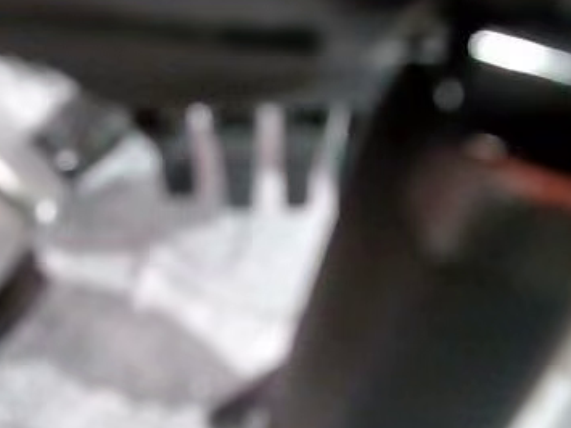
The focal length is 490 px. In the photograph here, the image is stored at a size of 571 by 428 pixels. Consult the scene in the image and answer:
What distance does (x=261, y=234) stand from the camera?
1.737 ft

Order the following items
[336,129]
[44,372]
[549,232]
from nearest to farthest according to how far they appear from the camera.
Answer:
[549,232]
[336,129]
[44,372]

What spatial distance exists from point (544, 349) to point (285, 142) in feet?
0.28

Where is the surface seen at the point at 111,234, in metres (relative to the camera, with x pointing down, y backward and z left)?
(0.021, -0.483, 0.174)

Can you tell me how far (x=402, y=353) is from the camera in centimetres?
6.5

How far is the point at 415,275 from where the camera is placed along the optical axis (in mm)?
60

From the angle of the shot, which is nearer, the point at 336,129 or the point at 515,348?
the point at 515,348

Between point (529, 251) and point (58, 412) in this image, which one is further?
point (58, 412)

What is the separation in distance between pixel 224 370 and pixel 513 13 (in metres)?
0.52

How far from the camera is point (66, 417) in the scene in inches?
18.85

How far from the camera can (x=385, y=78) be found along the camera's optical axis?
6.5 centimetres

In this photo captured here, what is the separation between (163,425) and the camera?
51.0cm

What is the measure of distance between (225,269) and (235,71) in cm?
46.7

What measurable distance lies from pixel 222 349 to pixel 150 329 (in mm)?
82

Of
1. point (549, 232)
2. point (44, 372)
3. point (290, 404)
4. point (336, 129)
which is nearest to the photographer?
point (549, 232)

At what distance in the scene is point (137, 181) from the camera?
487 millimetres

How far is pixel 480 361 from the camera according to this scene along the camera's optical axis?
61mm

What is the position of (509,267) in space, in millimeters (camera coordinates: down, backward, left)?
(6, -53, -24)

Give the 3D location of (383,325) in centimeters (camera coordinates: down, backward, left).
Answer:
(1.5, -6.6, -1.3)

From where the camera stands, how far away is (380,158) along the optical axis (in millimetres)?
64

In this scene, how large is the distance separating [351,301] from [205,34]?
0.130ft

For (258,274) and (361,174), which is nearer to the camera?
(361,174)

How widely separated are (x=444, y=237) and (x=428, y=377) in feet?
0.07
